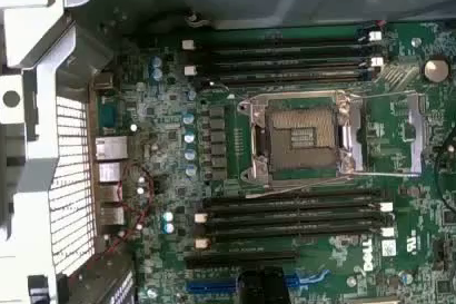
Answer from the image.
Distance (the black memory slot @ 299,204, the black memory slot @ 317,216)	2 cm.
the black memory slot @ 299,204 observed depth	36 cm.
